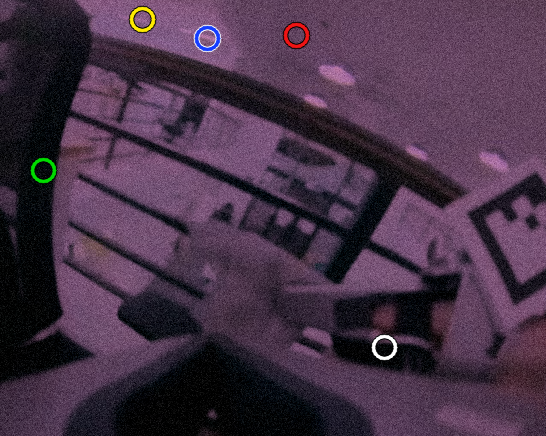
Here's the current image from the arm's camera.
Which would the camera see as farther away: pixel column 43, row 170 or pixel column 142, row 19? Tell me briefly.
Pixel column 142, row 19, I'd say.
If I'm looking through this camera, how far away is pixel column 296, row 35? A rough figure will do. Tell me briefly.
Roughly 3.9 m from the viewpoint.
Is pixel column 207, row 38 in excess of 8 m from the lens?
no
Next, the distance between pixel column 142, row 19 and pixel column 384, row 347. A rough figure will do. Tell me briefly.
Just about 5.7 m.
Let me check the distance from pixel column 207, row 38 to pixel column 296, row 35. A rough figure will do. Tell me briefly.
Roughly 1.6 m.
